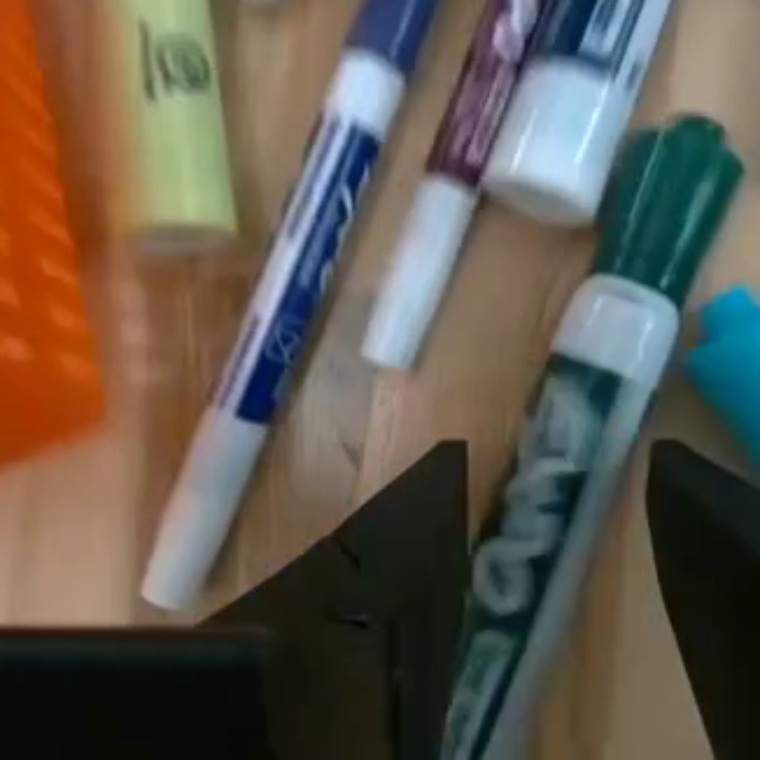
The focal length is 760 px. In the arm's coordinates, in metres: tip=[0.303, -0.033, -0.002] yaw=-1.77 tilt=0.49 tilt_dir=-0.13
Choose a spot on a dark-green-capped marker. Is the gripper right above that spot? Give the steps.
Dark-green-capped marker: at (642, 236)
Spot straight below the gripper: (563, 478)
Offset right in the picture ~ 0.011 m
Offset up in the picture ~ 0.035 m
Picture right, in the arm's axes = (cos(yaw), sin(yaw)) = (cos(-1.77), sin(-1.77)) = (-0.198, -0.980)
Picture up, in the arm's axes = (-sin(yaw), cos(yaw)) = (0.980, -0.198)
Move = offset right * picture right + offset up * picture up = 0.011 * (-0.198, -0.980) + 0.035 * (0.980, -0.198) = (0.032, -0.018) m
Target = tip + move = (0.303, -0.033) + (0.032, -0.018) = (0.335, -0.051) m
Distance to move = sqrt(0.032**2 + (-0.018)**2) = 0.037 m
Lined up (within 0.02 m)? 0.037 >= 0.02, so no
